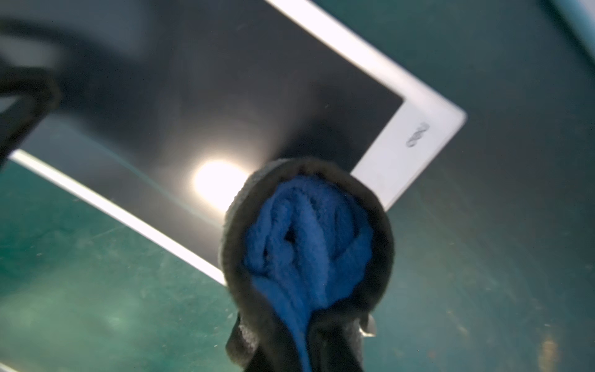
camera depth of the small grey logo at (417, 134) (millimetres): 100
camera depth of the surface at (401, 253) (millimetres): 122
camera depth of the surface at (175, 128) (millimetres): 112
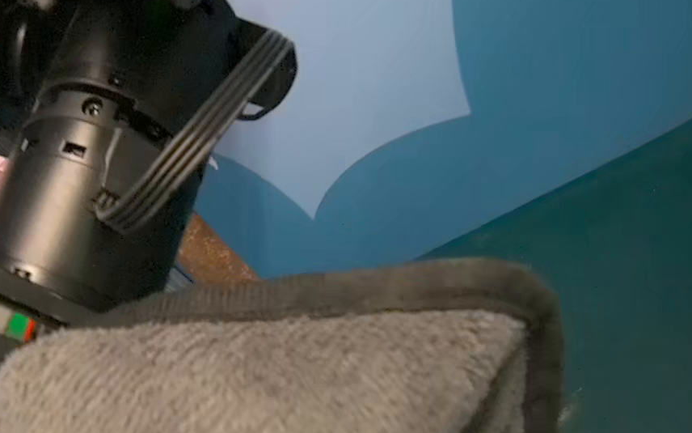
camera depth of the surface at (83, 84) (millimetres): 128
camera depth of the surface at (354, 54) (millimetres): 533
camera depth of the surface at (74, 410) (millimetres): 75
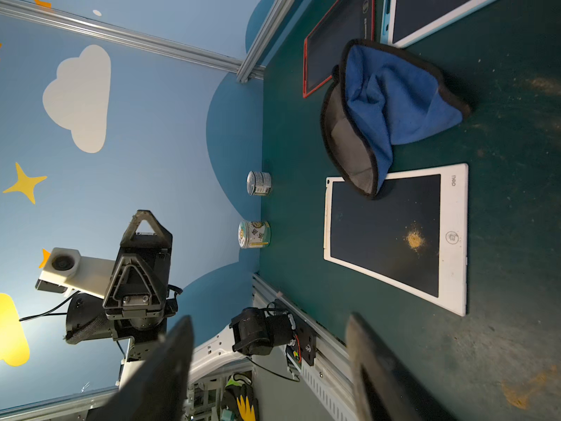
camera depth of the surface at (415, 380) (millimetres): 70
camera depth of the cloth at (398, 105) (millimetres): 330
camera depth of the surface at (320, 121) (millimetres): 451
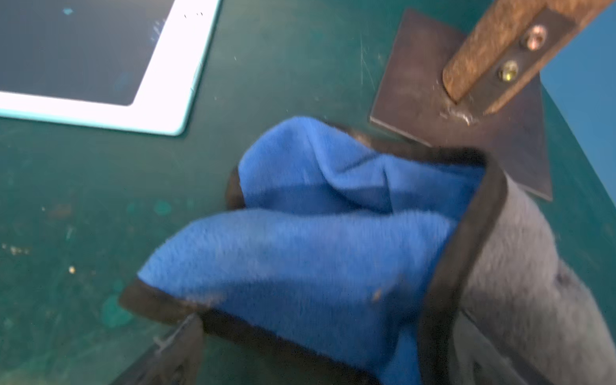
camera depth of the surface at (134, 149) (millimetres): 158
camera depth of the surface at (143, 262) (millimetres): 136
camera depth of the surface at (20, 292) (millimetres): 124
